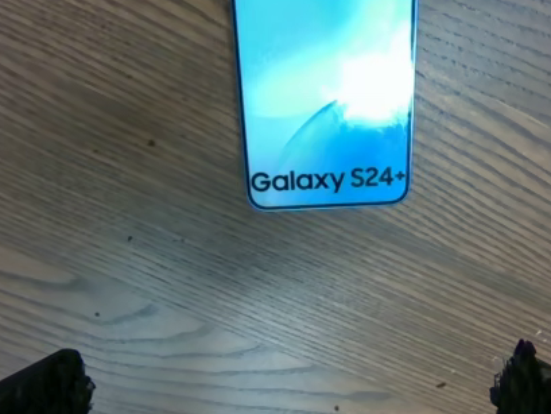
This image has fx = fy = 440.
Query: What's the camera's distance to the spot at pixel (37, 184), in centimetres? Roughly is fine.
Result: It's 21 cm away.
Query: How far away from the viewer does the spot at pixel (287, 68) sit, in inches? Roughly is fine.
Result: Approximately 7 in.
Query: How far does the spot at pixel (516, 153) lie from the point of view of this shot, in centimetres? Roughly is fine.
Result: It's 20 cm away.
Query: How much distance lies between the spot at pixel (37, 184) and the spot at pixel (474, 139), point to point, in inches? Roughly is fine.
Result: Estimated: 8 in.
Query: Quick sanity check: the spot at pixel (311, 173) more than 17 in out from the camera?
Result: no
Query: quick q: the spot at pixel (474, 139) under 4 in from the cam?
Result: no
